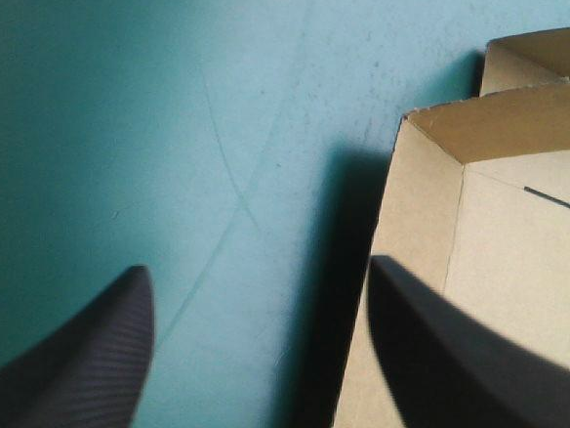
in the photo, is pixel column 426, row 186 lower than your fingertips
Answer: no
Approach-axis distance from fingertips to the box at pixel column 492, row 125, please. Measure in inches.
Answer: 7.4 in
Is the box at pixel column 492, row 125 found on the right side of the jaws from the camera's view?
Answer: yes
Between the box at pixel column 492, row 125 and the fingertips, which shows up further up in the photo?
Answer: the box at pixel column 492, row 125
